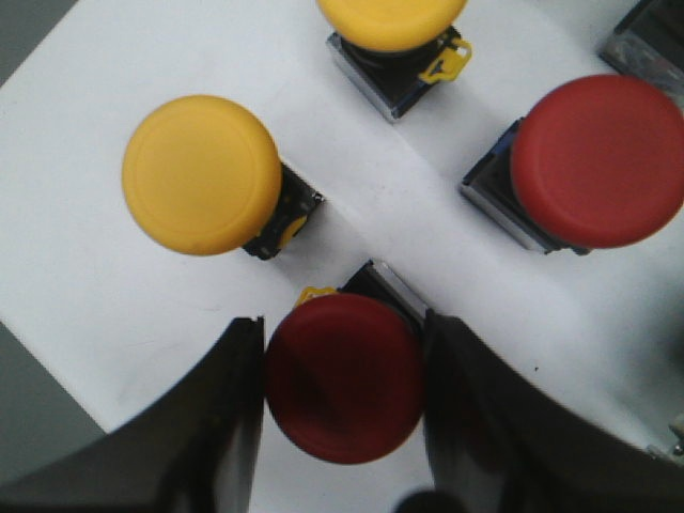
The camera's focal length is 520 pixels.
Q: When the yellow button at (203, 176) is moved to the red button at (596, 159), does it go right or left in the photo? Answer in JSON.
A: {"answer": "right"}
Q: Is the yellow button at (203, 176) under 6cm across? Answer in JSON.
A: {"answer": true}
